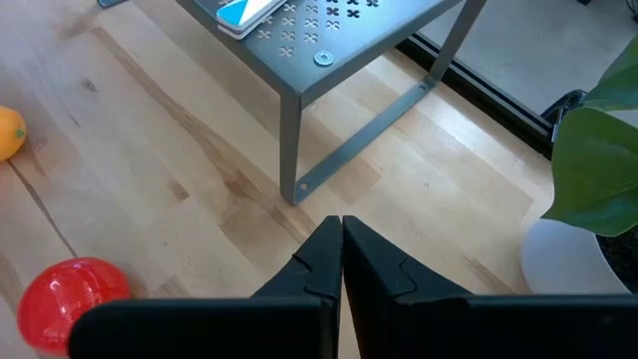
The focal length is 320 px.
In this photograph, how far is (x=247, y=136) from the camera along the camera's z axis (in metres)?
0.292

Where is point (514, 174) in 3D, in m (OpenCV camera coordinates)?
(0.187, -0.004, 0.304)

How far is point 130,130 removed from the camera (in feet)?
0.926

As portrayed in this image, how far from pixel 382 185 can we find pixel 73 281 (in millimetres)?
228

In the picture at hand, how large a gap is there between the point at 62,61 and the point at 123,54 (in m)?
0.054

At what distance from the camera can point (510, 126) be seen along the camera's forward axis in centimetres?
32.5

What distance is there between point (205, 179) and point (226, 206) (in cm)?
3.1

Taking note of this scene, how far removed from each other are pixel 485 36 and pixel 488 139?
1773mm

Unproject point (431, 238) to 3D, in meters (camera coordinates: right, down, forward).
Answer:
(0.093, 0.049, 0.265)

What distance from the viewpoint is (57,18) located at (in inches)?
13.14

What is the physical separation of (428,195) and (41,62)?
15.02 inches

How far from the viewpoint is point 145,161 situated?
270 millimetres

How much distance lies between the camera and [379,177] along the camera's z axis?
0.943 feet

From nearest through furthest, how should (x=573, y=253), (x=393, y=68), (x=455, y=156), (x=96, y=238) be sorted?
(x=573, y=253) < (x=96, y=238) < (x=455, y=156) < (x=393, y=68)

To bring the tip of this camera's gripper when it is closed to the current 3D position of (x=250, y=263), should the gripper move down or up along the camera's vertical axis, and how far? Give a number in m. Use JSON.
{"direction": "down", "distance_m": 0.045}

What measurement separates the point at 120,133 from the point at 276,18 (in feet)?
0.634

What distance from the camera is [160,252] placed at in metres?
0.238

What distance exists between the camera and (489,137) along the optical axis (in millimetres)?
322

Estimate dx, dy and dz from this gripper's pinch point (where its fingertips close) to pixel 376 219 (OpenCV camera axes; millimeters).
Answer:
(38, 16, 159)

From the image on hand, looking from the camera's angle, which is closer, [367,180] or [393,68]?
[367,180]

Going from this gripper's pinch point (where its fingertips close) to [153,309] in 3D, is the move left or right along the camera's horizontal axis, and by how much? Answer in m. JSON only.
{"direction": "left", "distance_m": 0.028}

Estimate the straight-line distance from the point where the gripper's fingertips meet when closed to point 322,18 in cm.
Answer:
11.9

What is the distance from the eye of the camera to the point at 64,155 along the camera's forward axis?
0.264 metres

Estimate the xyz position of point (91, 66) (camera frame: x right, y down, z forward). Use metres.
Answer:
(-0.218, -0.108, 0.310)

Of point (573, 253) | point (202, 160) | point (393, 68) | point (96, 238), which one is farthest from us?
point (393, 68)

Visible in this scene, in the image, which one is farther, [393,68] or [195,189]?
[393,68]
